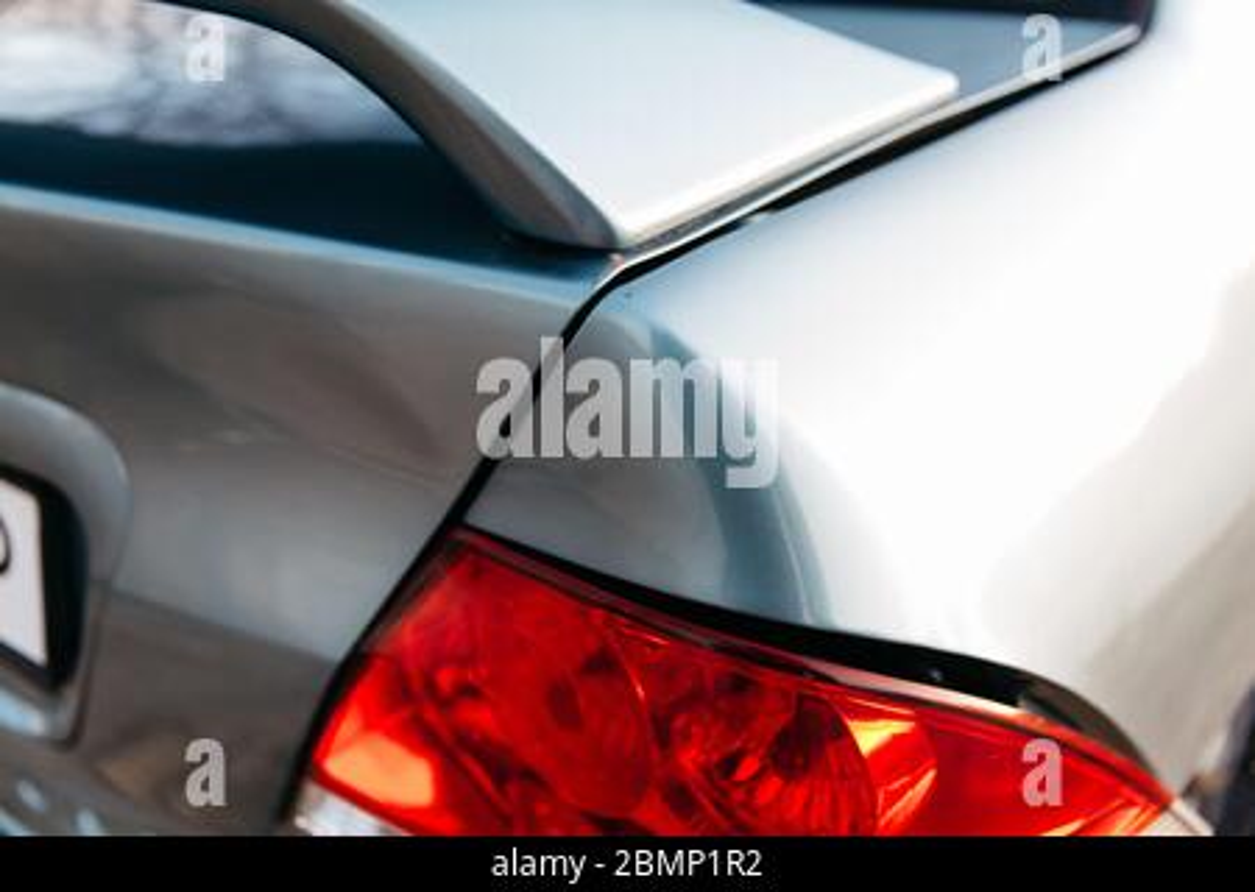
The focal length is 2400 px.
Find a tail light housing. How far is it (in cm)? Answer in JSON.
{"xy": [676, 726], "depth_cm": 97.8}
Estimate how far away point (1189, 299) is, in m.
1.156
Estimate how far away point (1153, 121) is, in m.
1.238
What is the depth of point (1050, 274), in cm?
108.2
